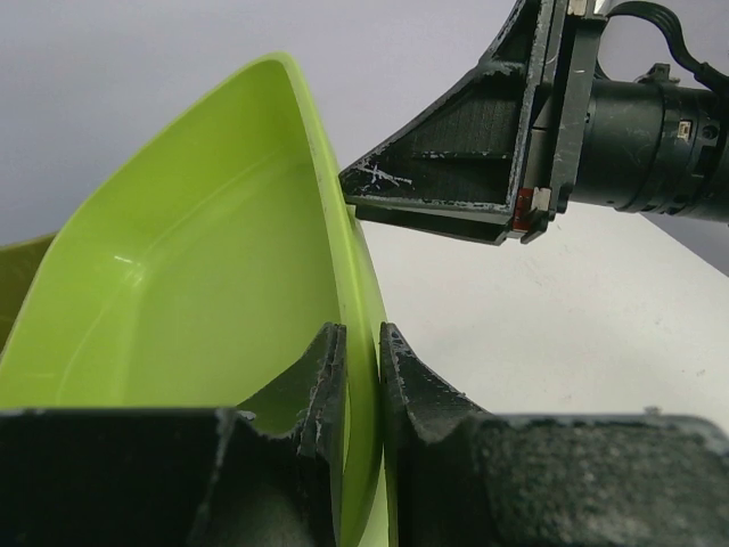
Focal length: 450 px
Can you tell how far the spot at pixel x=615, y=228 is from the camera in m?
0.842 meters.

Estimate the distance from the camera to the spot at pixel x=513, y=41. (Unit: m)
0.188 meters.

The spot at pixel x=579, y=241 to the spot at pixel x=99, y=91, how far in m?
0.789 meters.

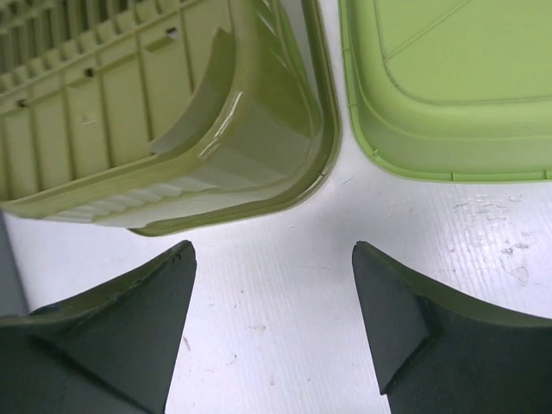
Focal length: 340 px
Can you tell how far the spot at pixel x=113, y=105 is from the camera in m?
0.201 meters.

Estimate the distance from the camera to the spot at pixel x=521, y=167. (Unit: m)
0.229 meters.

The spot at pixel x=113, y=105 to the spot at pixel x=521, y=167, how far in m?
0.271 meters.

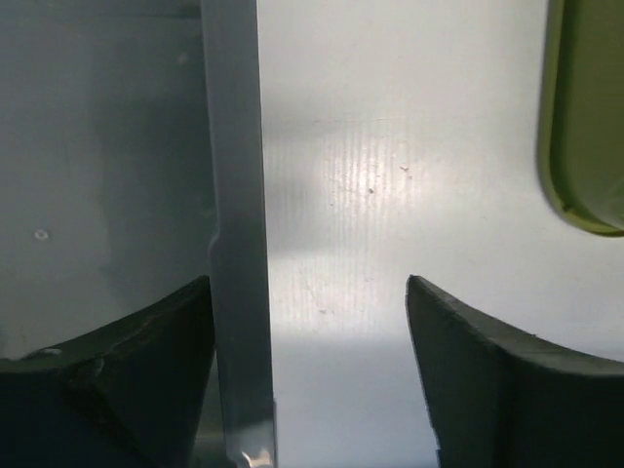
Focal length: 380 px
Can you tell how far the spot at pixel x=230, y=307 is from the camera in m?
0.108 meters.

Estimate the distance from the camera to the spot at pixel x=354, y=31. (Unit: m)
0.238 meters.

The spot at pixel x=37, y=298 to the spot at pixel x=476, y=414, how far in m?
0.285 meters.

